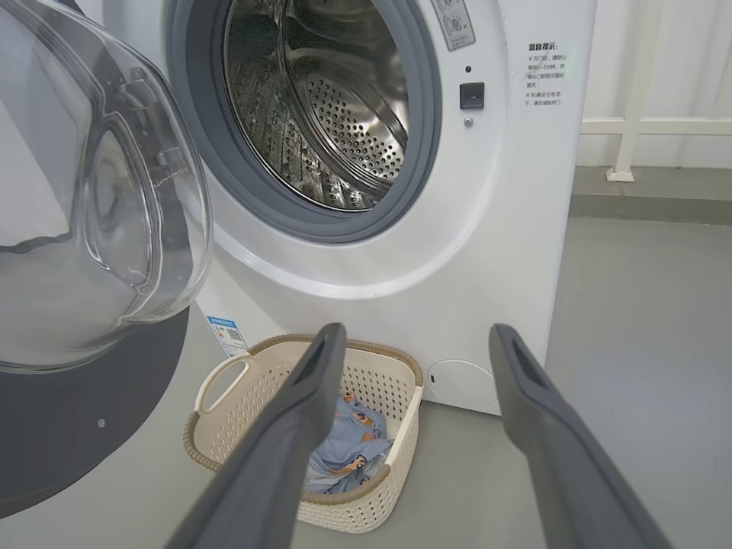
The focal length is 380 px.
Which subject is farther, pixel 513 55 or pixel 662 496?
pixel 662 496

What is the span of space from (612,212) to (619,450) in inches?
28.05

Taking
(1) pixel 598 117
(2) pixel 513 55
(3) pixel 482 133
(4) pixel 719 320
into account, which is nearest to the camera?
(2) pixel 513 55

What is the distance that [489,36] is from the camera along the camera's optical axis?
0.284m

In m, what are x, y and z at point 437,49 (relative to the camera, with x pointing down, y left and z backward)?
(-0.188, -0.059, -0.309)

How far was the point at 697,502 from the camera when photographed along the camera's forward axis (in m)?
0.403

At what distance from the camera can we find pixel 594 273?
2.620 feet

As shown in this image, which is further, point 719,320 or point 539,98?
point 719,320

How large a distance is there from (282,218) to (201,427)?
281 mm

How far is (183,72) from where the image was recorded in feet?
1.392

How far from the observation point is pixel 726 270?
28.75 inches

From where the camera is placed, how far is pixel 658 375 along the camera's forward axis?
0.555m

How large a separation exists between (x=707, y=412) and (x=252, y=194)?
0.703 meters

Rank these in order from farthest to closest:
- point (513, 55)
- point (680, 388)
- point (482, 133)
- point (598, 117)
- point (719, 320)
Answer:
point (598, 117) > point (719, 320) > point (680, 388) > point (482, 133) > point (513, 55)

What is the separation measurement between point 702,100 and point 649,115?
118 mm

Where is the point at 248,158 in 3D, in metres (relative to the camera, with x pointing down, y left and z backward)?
(-0.152, 0.153, -0.513)

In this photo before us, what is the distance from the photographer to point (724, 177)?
0.920m

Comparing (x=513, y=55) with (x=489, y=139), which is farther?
(x=489, y=139)

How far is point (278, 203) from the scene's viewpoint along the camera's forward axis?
50.8cm

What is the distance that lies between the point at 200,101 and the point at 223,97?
37mm

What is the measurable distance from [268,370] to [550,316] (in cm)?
41.0

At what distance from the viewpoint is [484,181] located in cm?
35.6

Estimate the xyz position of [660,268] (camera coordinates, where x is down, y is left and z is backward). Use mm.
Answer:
(-14, -651, -773)
